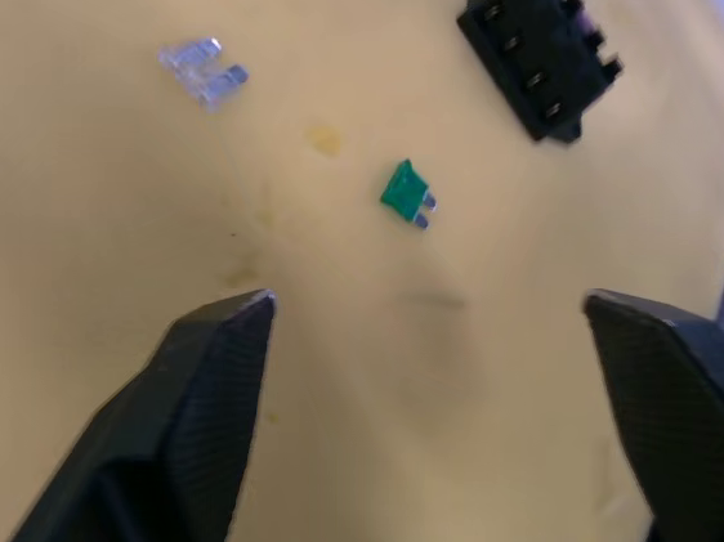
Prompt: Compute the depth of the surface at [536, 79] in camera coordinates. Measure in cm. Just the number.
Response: 20.6

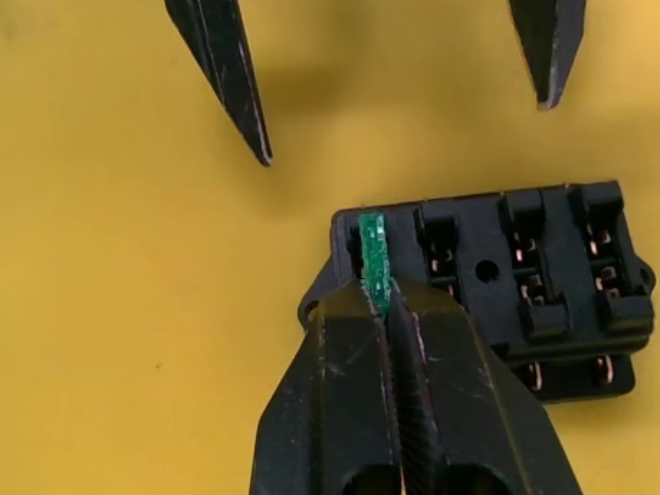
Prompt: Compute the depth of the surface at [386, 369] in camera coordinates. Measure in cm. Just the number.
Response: 6.8

